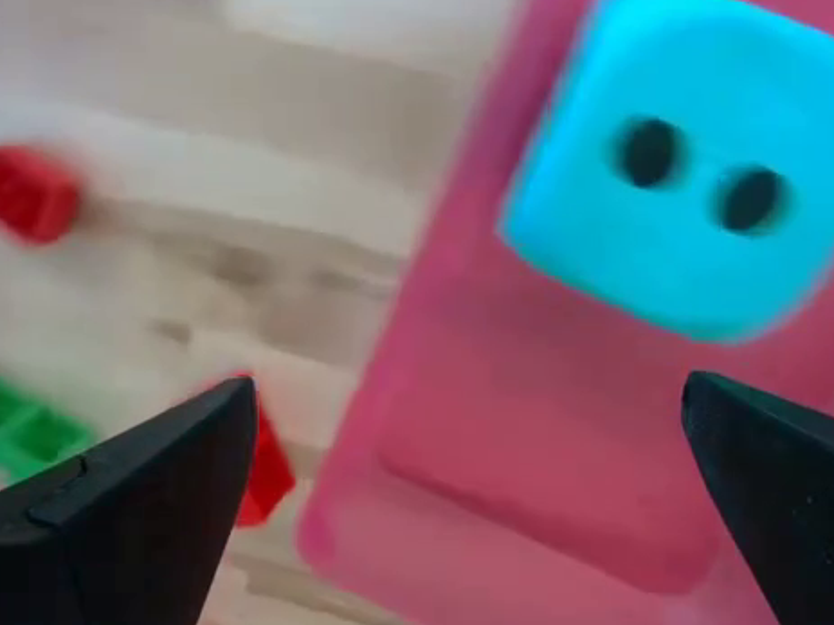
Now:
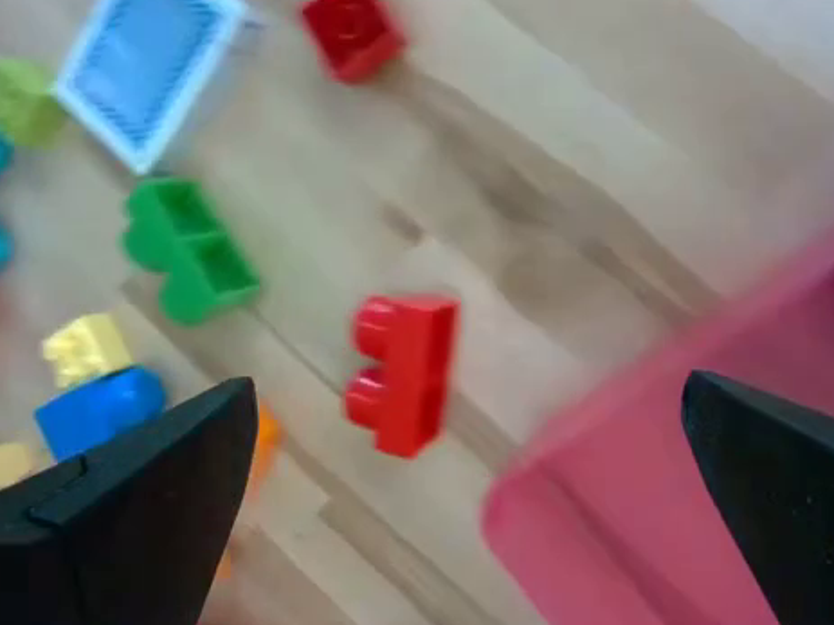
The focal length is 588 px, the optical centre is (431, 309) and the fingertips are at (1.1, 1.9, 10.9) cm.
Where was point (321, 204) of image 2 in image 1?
[99, 344]
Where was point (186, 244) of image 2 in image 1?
[2, 437]
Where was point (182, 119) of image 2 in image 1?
out of view
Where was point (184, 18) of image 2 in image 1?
out of view
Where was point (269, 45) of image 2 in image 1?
out of view
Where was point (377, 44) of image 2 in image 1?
[50, 199]
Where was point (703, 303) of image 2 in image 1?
[401, 272]
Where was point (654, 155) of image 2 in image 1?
[311, 179]
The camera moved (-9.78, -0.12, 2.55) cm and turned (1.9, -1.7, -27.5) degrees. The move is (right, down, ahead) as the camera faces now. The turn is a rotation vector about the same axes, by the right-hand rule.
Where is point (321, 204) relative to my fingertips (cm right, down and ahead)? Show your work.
Same point in image 1: (99, 344)
Lens distortion: small
Corrected for the turn = (99, 344) rotated by (-1.9, 1.7, 27.5) degrees = (138, 212)
Parallax in x = 138 - 321 = -183 px
Pixels from centre = 138 - 431 = -293 px
Depth = (focal length × move right - pixels from centre × move ahead) / parallax = (588 × (-9.78) - (-293) × 2.55) / (-183) = (-5750.64 - (-747.15)) / (-183) = -5003.49 / (-183) = 27.3 cm
Right of the camera = (x - centre x) × depth / focal length = (321 - 431) × 27.3 / 588 = -5.1 cm
Down from the camera = (y - centre y) × depth / focal length = (204 - 309) × 27.3 / 588 = -4.9 cm
Offset = (right, down, depth) - fingertips = (-5.1, -4.9, 27.3) - (1.1, 1.9, 10.9) = (-6.2, -6.8, 16.4) cm
If I closed now, would that point be between the fingertips? no
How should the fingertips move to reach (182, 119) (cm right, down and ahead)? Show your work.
Same point in image 1: out of view, so can't triangulate
Estimated depth ≈ 26.3 cm
Right of the camera = (x - centre x) × depth / focal length = (182 - 431) × 26.3 / 588 = -11.1 cm
Down from the camera = (y - centre y) × depth / focal length = (119 - 309) × 26.3 / 588 = -8.5 cm
Offset = (right, down, depth) - fingertips = (-11.1, -8.5, 26.3) - (1.1, 1.9, 10.9) = (-12.2, -10.4, 15.4) cm
If I closed now, would that point be between the fingertips? no
